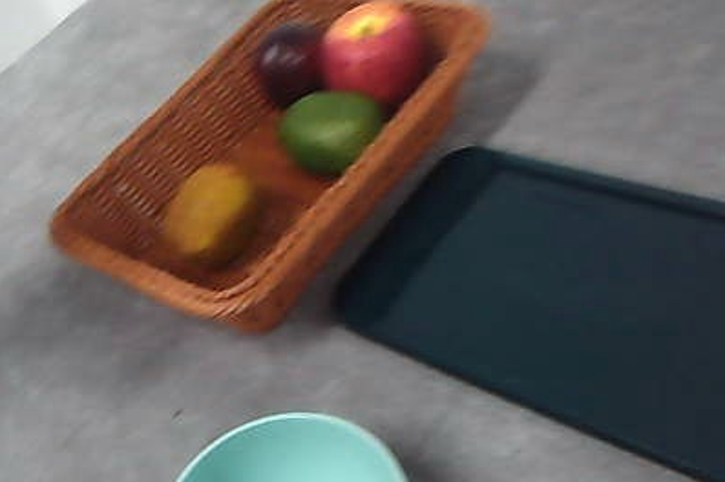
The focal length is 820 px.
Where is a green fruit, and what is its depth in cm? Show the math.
Pixel: (327, 126)
Edges: (295, 160), (362, 93)
Apparent size = √((362 − 295)² + (160 − 93)²) = 95 px
Physical size ≈ 6.0 cm
Depth = focal length × physical size ÷ apparent size = 820 × 6.0 ÷ 95 = 51.8 cm
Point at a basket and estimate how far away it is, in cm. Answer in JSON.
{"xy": [218, 117], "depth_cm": 61.1}
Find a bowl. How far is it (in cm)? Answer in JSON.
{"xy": [324, 462], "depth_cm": 40.0}
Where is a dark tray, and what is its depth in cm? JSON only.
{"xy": [665, 322], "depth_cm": 42.4}
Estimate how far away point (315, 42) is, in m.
0.566
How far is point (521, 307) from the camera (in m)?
0.458
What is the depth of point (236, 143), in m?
0.622
